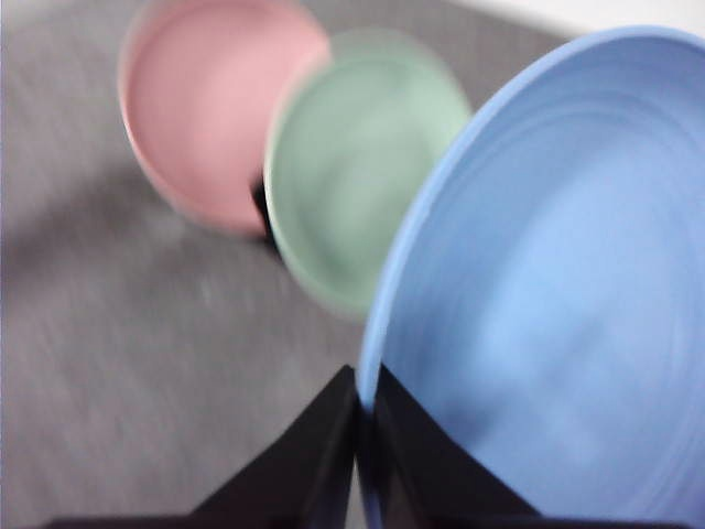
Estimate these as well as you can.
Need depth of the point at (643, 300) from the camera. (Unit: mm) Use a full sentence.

In this image, the depth of the point at (643, 300) is roughly 171mm.

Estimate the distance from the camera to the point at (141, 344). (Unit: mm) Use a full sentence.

The z-distance from the camera to the point at (141, 344) is 390mm.

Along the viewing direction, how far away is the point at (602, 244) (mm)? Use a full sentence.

Seen from the camera, the point at (602, 244) lies at a depth of 160mm.

